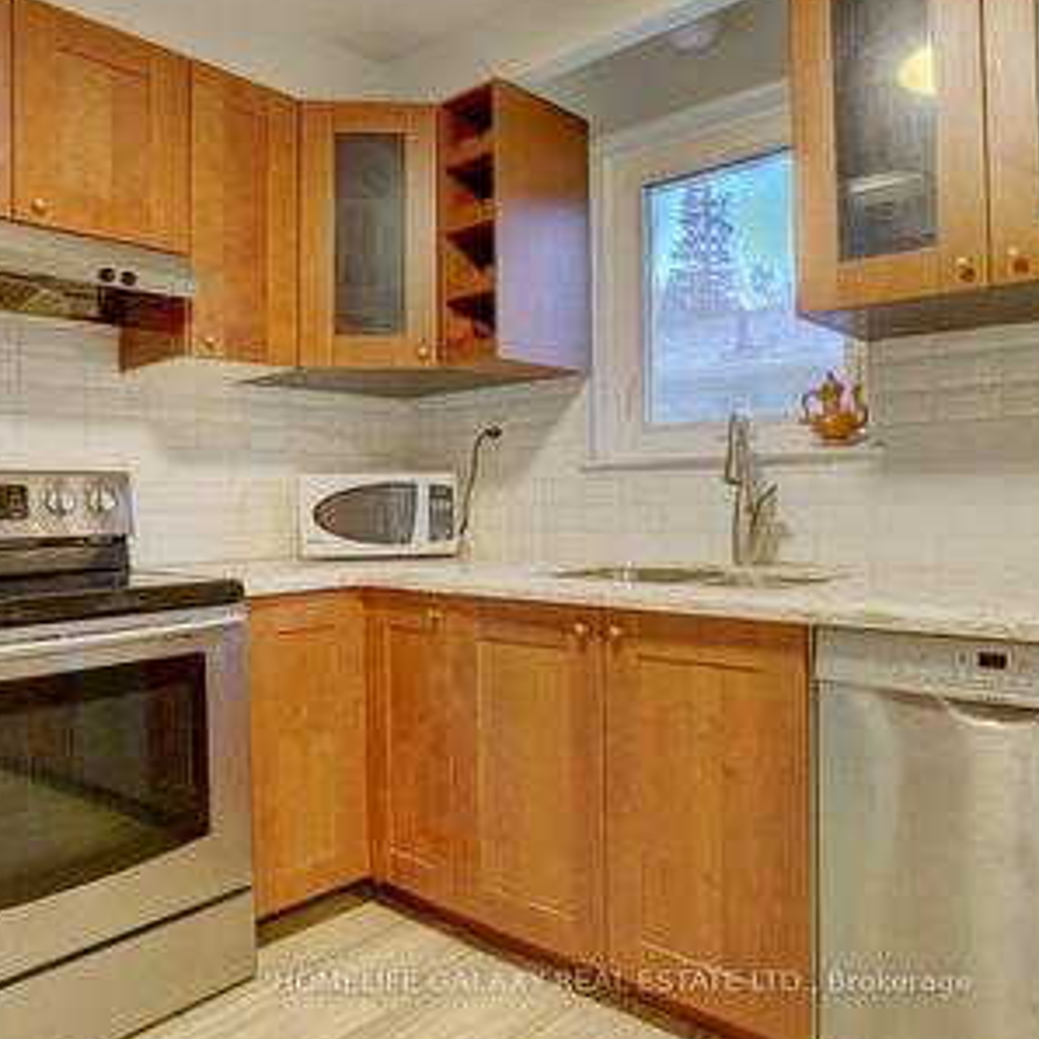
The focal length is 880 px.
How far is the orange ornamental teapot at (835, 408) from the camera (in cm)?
206.8
